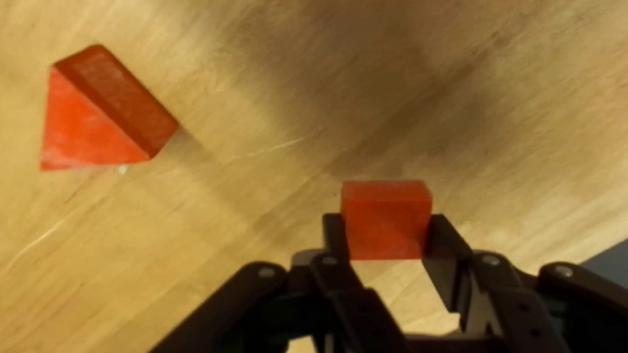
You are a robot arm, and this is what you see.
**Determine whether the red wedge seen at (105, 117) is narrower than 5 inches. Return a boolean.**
True

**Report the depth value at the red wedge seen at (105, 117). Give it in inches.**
The camera sees the red wedge seen at (105, 117) at a depth of 6.1 inches.

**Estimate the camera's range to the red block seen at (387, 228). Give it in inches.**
The distance between the lens and the red block seen at (387, 228) is 6.4 inches.

